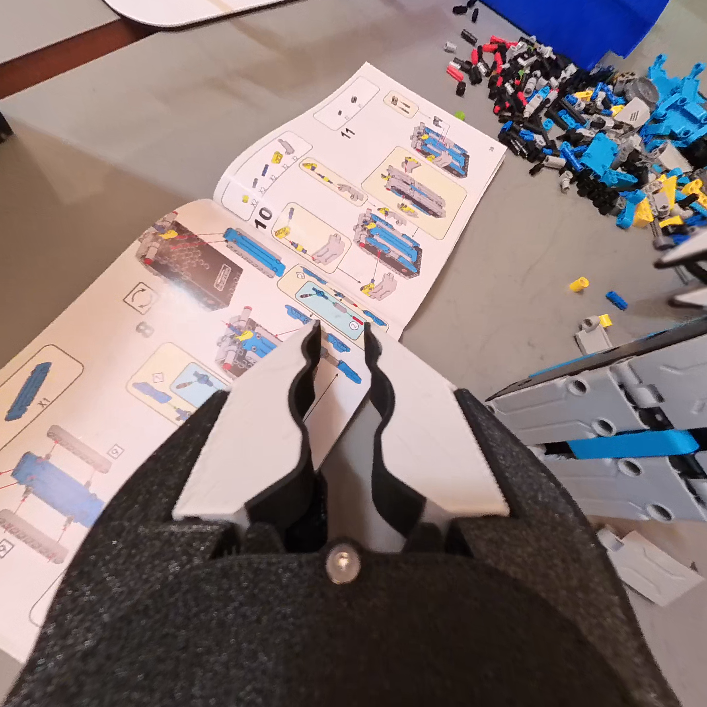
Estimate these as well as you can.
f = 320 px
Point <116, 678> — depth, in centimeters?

3.9

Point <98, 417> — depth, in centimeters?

12.5

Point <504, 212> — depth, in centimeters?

23.7

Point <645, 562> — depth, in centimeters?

15.4

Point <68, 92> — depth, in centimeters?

17.6

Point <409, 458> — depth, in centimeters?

7.4

